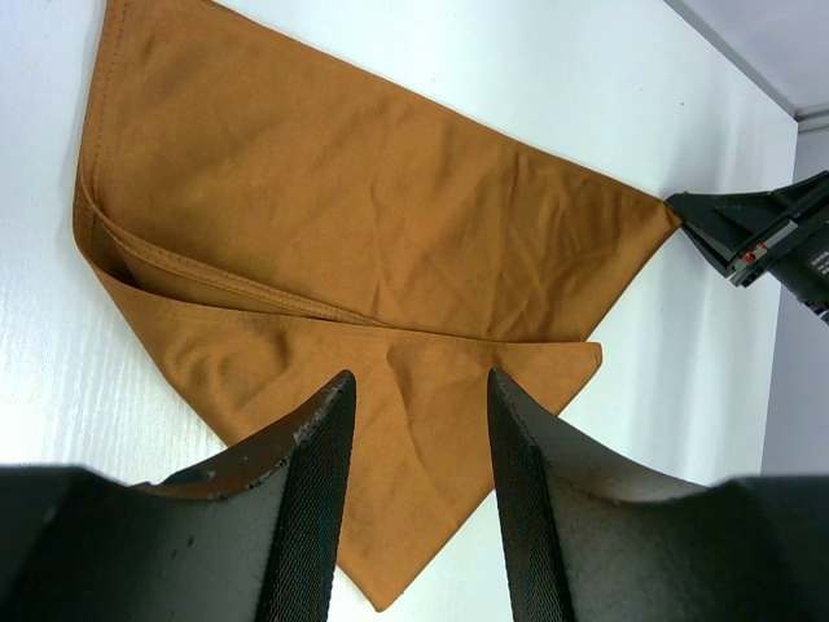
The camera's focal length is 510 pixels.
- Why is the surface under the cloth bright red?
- It isn't red; it's white.
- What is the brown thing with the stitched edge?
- It is a piece of brown cloth, partly folded over.
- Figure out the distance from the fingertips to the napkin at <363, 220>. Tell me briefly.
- approx 16.1cm
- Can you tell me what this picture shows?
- A partly folded brown cloth lies on a white surface, with a black gripper at its right corner and two dark gripper fingers in the foreground.
